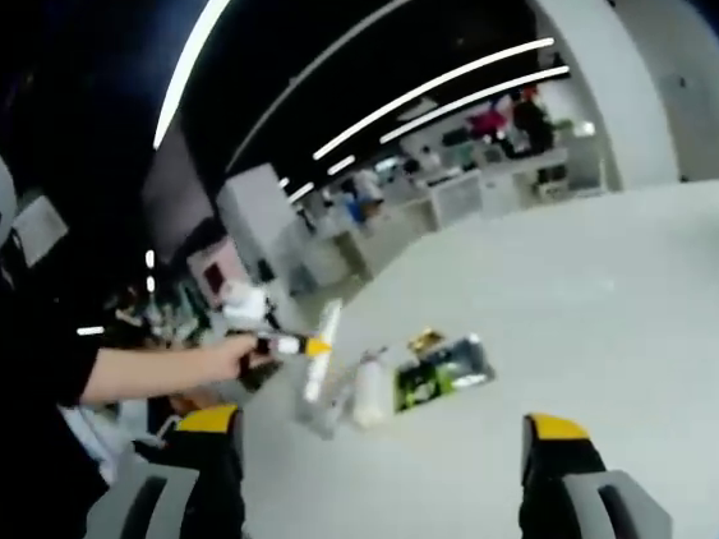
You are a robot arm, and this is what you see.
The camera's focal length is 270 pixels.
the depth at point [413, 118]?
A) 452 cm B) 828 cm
A
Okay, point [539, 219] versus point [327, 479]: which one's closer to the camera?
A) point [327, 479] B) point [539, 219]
A
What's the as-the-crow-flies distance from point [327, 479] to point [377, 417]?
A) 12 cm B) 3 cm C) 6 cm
A
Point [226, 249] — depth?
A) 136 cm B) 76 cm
B
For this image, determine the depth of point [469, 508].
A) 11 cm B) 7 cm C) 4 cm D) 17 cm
D
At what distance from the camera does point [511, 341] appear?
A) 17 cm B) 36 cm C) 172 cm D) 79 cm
B
